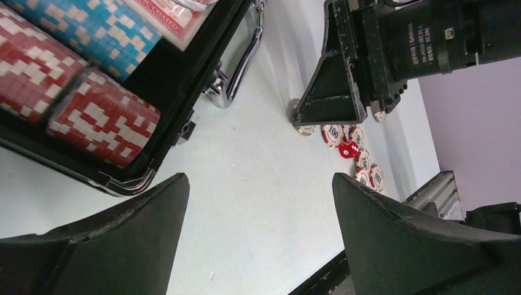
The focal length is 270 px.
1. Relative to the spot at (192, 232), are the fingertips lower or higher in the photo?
The fingertips are higher in the photo.
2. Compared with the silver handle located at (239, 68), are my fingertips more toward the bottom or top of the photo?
The fingertips are nearer the bottom of the photo than the silver handle located at (239, 68).
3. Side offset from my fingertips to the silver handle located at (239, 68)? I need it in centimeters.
From here, 1.7 cm left.
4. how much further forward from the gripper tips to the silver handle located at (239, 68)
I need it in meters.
It's 0.125 m.
